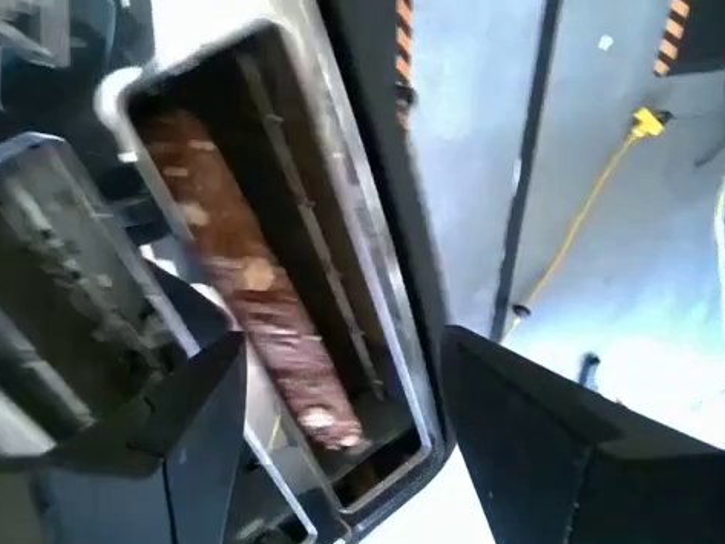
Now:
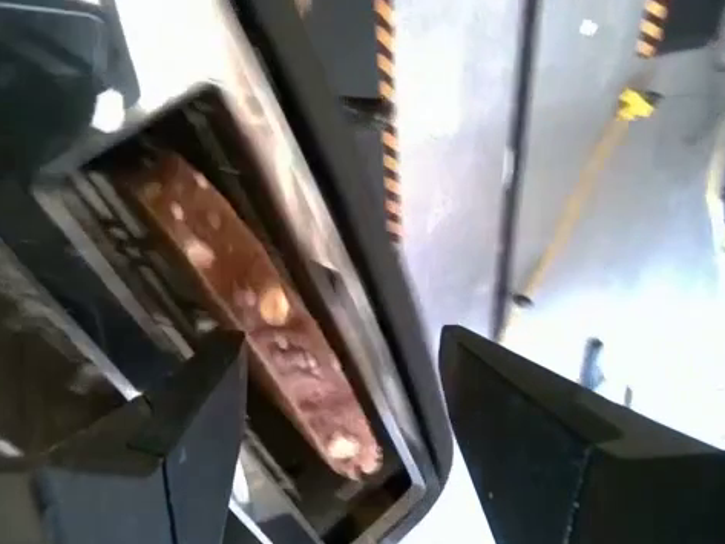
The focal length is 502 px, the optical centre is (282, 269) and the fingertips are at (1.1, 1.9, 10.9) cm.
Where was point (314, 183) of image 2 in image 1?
[358, 137]
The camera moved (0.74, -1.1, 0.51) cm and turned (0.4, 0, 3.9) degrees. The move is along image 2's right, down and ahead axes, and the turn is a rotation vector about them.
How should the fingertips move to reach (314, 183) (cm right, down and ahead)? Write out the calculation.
In image 1: (358, 137)
Lens distortion: small
Without the rotation = (358, 137) rotated by (-0.4, 0, -3.9) degrees = (349, 136)
Shift in y = 136 - 183 = -47 px
Pixels from centre = 136 - 269 = -133 px
Depth = (focal length * move down - pixels from centre * move ahead) / shift = (502 * (-1.1) - (-133) * 0.51) / (-47) = (-552.2 - (-67.83)) / (-47) = -484.37 / (-47) = 10.3 cm
Right of the camera = (x - centre x) * depth / focal length = (314 - 282) * 10.3 / 502 = 0.7 cm
Down from the camera = (y - centre y) * depth / focal length = (183 - 269) * 10.3 / 502 = -1.8 cm
Offset = (right, down, depth) - fingertips = (0.7, -1.8, 10.3) - (1.1, 1.9, 10.9) = (-0.4, -3.7, -0.6) cm
Between the fingers? no
